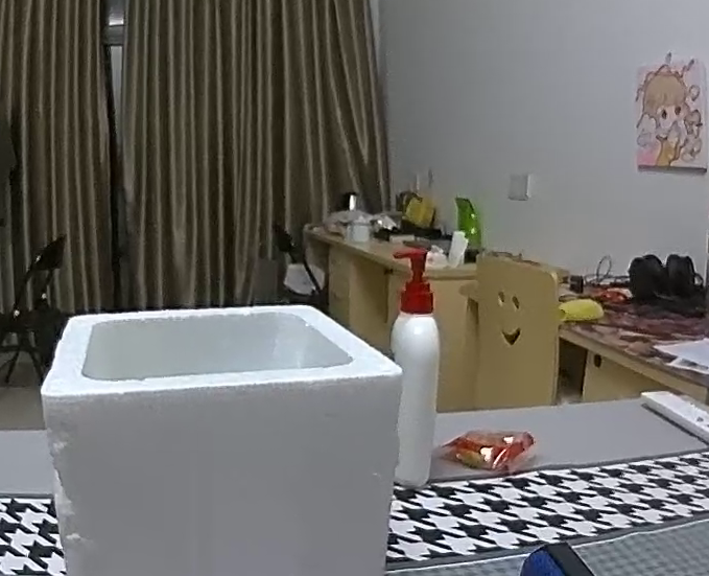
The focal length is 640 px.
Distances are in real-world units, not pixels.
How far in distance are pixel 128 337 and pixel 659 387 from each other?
86.1 centimetres

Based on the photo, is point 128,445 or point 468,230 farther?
point 468,230

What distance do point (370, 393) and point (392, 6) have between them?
3.769m

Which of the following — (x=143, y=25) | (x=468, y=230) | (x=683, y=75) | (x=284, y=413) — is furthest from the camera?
(x=143, y=25)

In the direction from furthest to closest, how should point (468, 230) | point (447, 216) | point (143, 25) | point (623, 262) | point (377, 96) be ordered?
1. point (377, 96)
2. point (143, 25)
3. point (447, 216)
4. point (468, 230)
5. point (623, 262)

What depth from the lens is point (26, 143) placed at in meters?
3.352

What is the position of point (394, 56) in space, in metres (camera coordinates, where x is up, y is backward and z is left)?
(1.377, -3.677, -0.267)

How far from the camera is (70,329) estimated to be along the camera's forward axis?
1.203 ft

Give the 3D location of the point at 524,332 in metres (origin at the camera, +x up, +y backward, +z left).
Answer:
(-0.088, -1.327, -0.361)

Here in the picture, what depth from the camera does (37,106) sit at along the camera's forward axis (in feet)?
10.958

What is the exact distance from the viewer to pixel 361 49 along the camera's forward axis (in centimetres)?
381.1

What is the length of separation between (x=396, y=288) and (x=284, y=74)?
81.01 inches

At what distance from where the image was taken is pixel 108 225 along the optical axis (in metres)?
3.595

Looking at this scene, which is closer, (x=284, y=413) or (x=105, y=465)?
(x=105, y=465)

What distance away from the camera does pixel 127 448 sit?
0.255 meters

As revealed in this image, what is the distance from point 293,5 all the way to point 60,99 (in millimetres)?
1507

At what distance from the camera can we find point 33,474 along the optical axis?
0.489 metres

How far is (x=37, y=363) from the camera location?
9.449ft

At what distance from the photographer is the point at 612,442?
61.9 centimetres

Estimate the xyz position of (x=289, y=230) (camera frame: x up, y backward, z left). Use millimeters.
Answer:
(346, -3857, 384)

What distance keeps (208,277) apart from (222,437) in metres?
3.577

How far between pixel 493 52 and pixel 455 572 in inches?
98.48

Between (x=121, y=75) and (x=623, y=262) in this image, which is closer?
(x=623, y=262)
